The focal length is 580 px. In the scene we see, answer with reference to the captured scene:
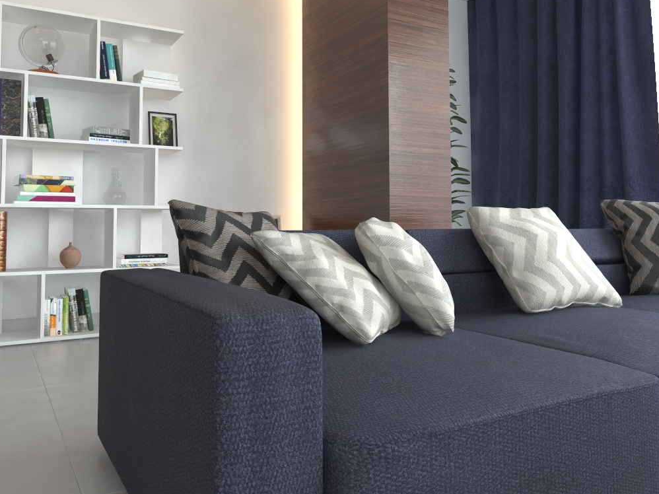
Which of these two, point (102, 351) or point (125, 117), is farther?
point (125, 117)

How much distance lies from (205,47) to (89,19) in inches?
32.9

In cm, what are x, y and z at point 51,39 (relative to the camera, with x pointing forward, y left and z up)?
(311, 152, 113)

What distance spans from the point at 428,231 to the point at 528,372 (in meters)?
0.94

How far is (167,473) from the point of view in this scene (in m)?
1.06

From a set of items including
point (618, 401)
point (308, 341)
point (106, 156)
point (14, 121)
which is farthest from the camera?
point (106, 156)

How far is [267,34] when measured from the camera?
13.4 ft

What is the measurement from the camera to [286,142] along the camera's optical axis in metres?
4.19

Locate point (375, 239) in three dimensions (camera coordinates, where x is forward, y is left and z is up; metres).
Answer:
(1.65, -0.13, 0.02)

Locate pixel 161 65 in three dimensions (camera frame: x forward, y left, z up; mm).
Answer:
(3683, 1089, 1175)

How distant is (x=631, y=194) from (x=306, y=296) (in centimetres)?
300

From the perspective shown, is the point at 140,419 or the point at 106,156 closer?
the point at 140,419

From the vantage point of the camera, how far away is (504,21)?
4523 millimetres

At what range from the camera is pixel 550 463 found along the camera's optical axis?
3.62 ft

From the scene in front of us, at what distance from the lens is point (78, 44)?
3.46 metres

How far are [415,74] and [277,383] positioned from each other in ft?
9.08

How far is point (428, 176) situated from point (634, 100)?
4.96ft

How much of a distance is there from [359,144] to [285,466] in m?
2.77

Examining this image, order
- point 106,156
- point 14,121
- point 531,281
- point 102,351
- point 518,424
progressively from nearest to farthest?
1. point 518,424
2. point 102,351
3. point 531,281
4. point 14,121
5. point 106,156

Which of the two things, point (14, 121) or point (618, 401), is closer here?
point (618, 401)

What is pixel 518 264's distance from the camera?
2063 millimetres

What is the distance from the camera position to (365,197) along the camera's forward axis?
3.44m

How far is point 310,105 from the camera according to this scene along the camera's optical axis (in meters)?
4.00
